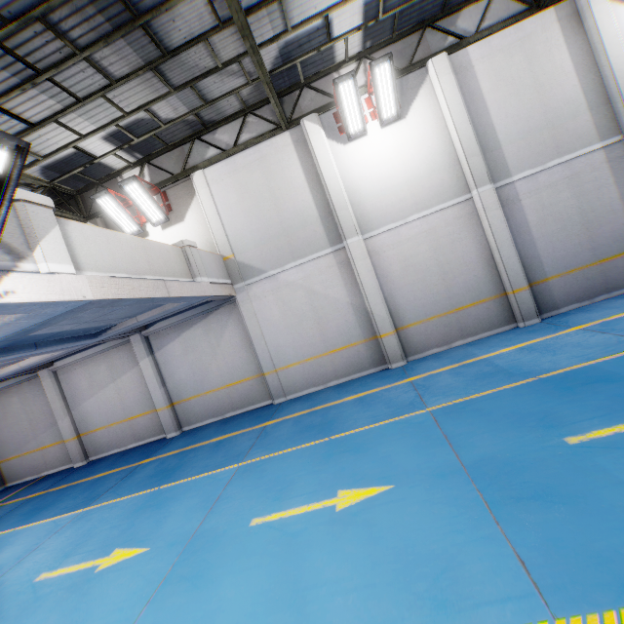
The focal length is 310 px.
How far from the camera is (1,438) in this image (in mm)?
12188

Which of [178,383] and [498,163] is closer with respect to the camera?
[498,163]

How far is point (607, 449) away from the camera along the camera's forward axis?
3434mm

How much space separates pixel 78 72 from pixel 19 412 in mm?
12144

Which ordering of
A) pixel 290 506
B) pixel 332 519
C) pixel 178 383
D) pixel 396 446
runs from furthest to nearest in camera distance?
pixel 178 383 > pixel 396 446 > pixel 290 506 > pixel 332 519

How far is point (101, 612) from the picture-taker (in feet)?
12.3

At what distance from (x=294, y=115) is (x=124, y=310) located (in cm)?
755

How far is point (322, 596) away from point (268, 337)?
7631 millimetres

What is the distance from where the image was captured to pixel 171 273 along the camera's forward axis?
722 centimetres

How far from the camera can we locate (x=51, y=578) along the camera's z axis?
16.0 ft

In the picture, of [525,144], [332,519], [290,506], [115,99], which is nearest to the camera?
[332,519]

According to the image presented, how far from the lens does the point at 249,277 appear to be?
10.1 meters

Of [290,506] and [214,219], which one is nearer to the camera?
[290,506]

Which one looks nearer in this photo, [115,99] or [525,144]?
[115,99]

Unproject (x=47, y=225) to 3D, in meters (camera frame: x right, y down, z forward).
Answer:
(-3.67, -1.19, 4.32)

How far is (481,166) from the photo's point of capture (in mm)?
8750

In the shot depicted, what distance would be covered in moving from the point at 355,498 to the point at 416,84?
418 inches

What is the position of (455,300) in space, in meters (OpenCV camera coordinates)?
(4.29, -0.33, 9.30)

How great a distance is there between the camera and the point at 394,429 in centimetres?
564

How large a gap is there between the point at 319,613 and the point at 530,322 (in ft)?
29.4

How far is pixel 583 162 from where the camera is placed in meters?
8.59

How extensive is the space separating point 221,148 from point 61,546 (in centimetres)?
1058

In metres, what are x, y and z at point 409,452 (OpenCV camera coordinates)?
(1.49, 2.14, 4.74)
